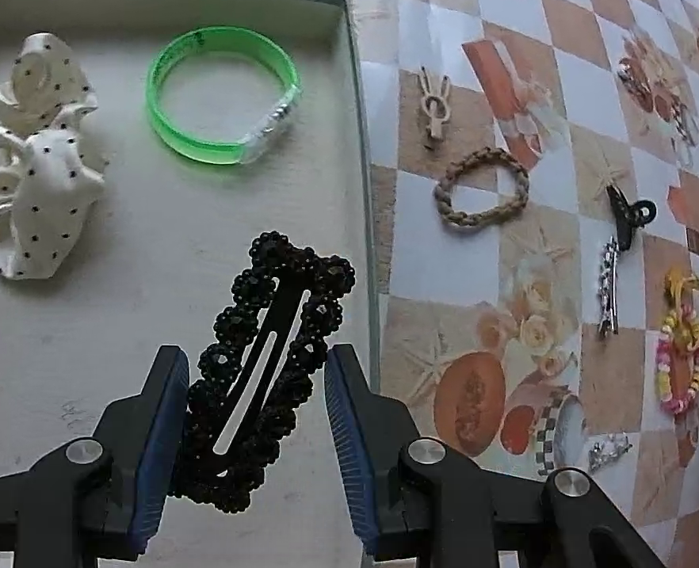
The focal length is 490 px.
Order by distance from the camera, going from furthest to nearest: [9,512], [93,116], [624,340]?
1. [624,340]
2. [93,116]
3. [9,512]

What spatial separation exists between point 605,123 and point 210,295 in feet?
0.978

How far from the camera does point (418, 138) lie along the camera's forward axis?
0.856ft

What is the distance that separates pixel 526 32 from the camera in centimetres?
30.9

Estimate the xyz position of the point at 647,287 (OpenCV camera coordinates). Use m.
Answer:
(0.207, 0.008, 0.294)

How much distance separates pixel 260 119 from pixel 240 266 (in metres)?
0.076

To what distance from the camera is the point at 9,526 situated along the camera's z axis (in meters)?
0.057

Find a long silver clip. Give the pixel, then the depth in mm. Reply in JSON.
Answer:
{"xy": [609, 290], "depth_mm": 278}

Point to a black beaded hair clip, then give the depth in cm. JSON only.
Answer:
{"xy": [264, 375], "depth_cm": 11.9}

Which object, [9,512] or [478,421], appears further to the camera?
[478,421]

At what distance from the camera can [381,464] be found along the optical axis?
8.0 cm

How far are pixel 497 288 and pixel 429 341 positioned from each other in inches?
1.97

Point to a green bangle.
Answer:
(224, 104)

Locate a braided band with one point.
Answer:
[482, 189]

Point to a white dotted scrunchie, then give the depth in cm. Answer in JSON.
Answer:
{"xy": [34, 168], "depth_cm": 15.3}

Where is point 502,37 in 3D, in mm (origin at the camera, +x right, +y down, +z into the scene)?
(114, -166, 300)

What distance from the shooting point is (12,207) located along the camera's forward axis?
157 mm

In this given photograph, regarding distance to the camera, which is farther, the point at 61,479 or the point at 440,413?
the point at 440,413

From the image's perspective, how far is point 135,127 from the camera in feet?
0.690

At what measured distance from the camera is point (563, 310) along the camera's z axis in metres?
0.268

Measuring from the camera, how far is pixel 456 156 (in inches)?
10.48

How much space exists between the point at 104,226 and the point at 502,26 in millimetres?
292
